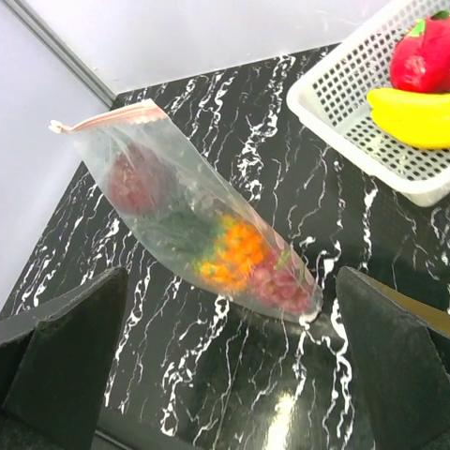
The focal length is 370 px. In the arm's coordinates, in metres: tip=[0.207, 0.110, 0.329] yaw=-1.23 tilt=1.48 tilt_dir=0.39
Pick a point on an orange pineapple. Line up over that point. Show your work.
Orange pineapple: pixel (241, 247)
Where the gripper would land: (375, 396)
Error right in the picture ≈ -0.084 m
Error up in the picture ≈ 0.132 m
Picture right, in the arm's axes = (cos(yaw), sin(yaw)) = (cos(-1.23), sin(-1.23)) = (0.334, -0.942)
Picture up, in the arm's axes = (-sin(yaw), cos(yaw)) = (0.942, 0.334)
Move = error right × picture right + error up × picture up = -0.084 × (0.334, -0.942) + 0.132 × (0.942, 0.334) = (0.096, 0.123) m
Goal = tip + move = (0.207, 0.110) + (0.096, 0.123) = (0.303, 0.233) m
Length of the move = √(0.096² + 0.123²) = 0.156 m
Lined up already (within 0.02 m)? 0.156 ≥ 0.02, so no
